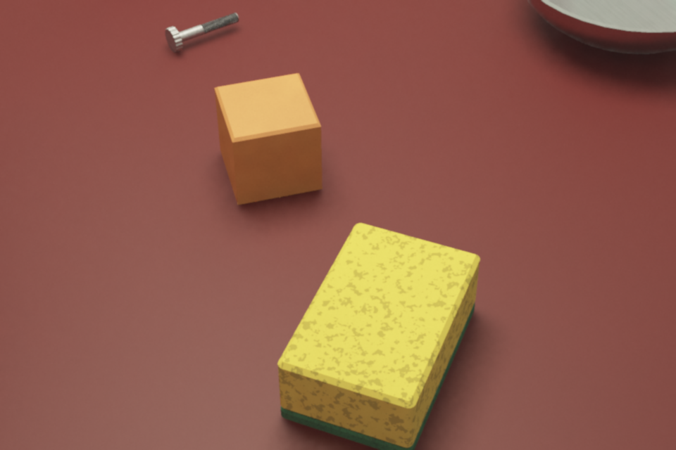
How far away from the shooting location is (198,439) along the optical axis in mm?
508

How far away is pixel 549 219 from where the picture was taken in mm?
601

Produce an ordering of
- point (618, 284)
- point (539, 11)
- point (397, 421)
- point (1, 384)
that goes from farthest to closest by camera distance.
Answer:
1. point (539, 11)
2. point (618, 284)
3. point (1, 384)
4. point (397, 421)

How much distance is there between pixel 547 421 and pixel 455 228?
12.0 cm

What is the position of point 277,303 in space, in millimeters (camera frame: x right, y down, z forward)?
(-28, 36, 562)

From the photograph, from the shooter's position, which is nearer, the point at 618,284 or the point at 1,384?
the point at 1,384

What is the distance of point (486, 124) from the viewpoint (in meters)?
0.653

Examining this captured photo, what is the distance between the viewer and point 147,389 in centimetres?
52.7

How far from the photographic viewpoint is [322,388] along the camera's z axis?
489mm

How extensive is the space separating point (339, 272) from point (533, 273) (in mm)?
103

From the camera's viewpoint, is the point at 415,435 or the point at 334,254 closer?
the point at 415,435

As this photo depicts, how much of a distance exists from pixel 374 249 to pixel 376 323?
42mm

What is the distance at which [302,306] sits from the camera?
560 millimetres

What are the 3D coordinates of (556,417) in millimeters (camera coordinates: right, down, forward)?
(92, 81, 515)

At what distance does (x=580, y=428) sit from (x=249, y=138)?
0.202 m

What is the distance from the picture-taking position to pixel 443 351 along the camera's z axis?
1.662ft

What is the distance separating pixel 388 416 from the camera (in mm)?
485
